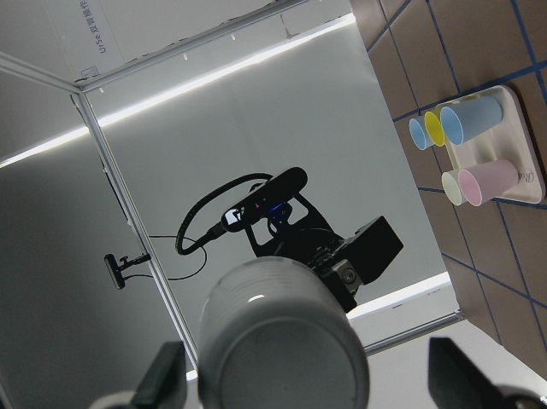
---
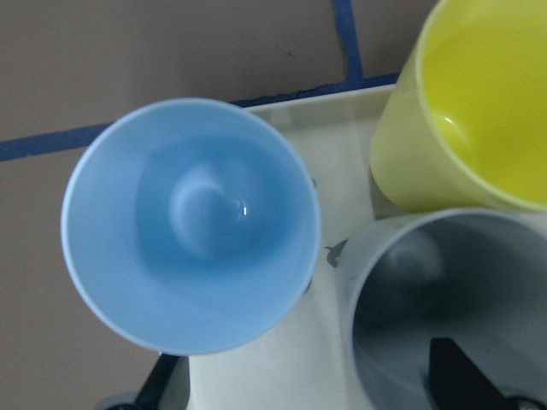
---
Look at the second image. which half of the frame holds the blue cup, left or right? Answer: left
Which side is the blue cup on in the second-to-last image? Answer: right
